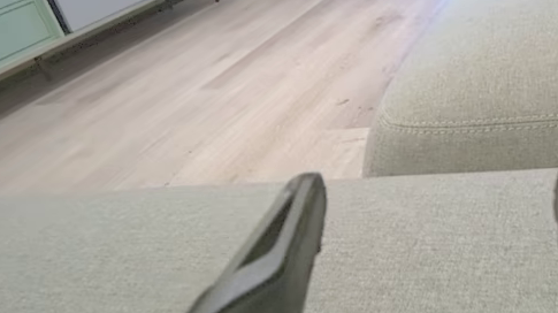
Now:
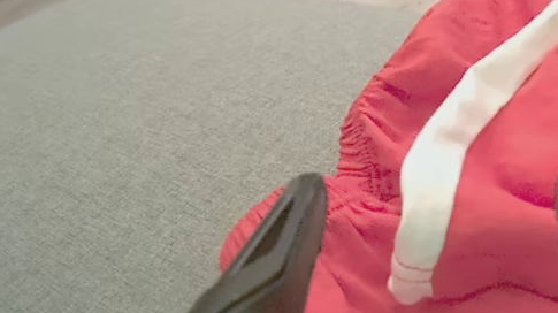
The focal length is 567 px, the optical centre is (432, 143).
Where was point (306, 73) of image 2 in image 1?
[36, 269]
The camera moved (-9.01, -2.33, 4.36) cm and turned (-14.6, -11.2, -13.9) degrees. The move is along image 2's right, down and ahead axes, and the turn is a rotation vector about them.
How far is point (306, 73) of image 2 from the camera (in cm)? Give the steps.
Match in image 1: (36, 269)
Lens distortion: too large to triangulate
Estimated depth ≈ 31.6 cm
